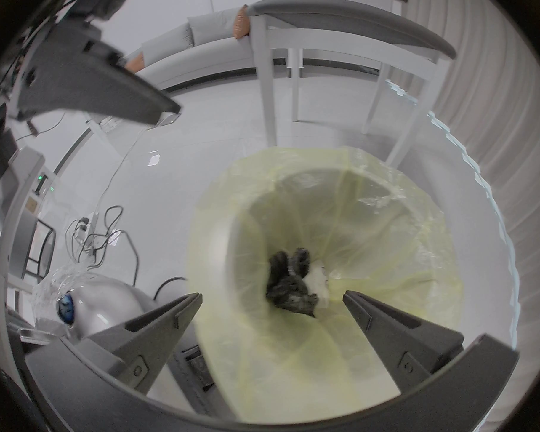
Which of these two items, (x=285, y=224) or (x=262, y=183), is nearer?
(x=262, y=183)

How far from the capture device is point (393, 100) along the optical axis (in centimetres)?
87.2

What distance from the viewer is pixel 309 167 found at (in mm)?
174

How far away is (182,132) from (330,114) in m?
0.813

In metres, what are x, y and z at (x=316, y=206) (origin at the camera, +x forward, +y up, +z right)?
(0.200, 0.012, 0.062)

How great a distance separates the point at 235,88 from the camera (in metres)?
1.021

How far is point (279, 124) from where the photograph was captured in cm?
65.9

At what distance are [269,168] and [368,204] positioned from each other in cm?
13.2

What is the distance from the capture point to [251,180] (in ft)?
0.545

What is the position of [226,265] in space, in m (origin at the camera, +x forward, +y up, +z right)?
(0.122, -0.041, -0.037)

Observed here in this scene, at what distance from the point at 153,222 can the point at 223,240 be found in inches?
18.87

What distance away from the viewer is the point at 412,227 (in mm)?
138

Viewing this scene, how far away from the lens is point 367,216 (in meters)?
0.180

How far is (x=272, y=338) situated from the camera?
109mm

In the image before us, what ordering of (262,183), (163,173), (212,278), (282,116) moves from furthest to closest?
(282,116), (163,173), (262,183), (212,278)

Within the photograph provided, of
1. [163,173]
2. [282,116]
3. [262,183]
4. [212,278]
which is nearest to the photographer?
[212,278]

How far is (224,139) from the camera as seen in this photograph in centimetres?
63.6

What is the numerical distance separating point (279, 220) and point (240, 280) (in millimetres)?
87

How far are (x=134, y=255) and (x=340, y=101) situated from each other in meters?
1.306

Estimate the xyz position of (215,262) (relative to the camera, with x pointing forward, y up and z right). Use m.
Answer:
(0.125, -0.040, -0.047)

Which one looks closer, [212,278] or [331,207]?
[212,278]

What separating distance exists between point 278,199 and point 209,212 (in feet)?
0.253

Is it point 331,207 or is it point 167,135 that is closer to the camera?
point 331,207
